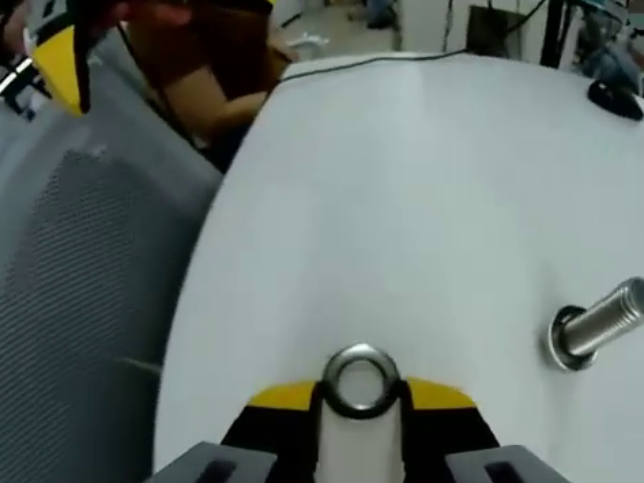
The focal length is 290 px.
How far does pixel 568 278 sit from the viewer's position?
0.125 meters

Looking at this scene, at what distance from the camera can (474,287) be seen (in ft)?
0.458

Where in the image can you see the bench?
(451, 193)

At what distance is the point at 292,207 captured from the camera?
0.202 m

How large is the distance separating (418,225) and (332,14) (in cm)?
524.5

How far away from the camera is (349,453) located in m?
0.108

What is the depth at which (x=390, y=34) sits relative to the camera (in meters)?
2.588

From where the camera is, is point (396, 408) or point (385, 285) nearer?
point (396, 408)

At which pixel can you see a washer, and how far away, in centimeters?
[361, 378], 12.8 centimeters

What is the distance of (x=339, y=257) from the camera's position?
6.70 inches

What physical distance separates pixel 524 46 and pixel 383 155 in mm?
1999

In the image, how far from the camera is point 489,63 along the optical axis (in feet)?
0.955

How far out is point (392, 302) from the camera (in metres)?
0.147

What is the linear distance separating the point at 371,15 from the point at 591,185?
3792 millimetres

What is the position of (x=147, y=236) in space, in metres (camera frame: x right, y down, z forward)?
(-0.135, -0.006, 0.195)

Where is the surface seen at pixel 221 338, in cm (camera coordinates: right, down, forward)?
(-6.1, 5.6, 15.8)

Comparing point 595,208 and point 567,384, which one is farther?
point 595,208

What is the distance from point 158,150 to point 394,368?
22.8 cm

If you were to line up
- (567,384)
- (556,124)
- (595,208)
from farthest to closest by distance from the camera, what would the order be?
(556,124), (595,208), (567,384)

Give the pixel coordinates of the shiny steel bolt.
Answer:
(603, 317)
